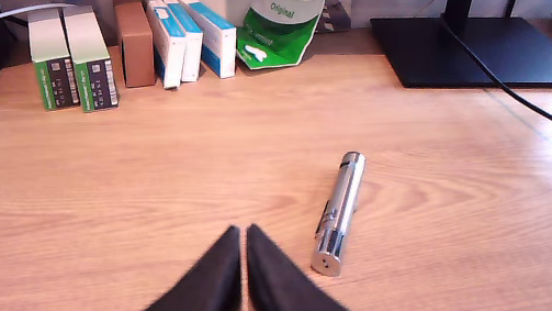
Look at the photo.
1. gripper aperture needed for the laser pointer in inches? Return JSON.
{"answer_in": 0.7}
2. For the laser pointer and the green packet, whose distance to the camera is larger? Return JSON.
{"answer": "green packet"}
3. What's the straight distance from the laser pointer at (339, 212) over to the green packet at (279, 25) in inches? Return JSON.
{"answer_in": 12.8}
